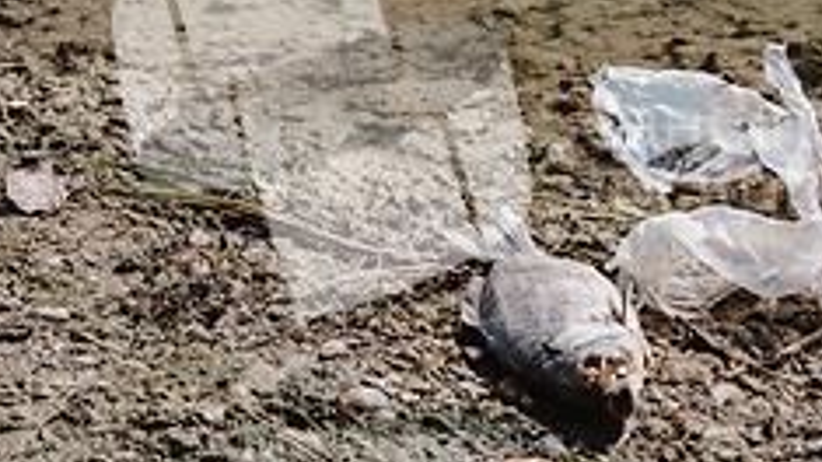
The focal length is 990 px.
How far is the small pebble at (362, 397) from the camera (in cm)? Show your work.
Opposite edges: (341, 394), (388, 402)
Real span: about 12.8 cm
Apparent span = sqrt((388 - 341)^2 + (402 - 394)^2) = 48 px
Distance from the camera = focal length * real span / apparent span = 990 * 12.8 / 48 = 264.0 cm
